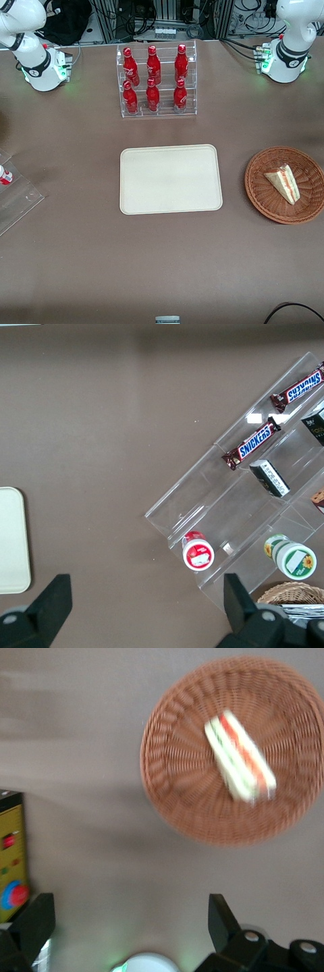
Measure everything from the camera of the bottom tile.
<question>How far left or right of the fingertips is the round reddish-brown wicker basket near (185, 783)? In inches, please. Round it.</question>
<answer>3in to the right</answer>
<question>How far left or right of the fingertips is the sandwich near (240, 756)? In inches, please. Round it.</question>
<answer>5in to the right</answer>
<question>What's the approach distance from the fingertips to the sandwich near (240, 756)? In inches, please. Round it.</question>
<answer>9in</answer>
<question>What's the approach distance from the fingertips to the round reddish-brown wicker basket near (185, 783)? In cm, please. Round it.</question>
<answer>32cm</answer>
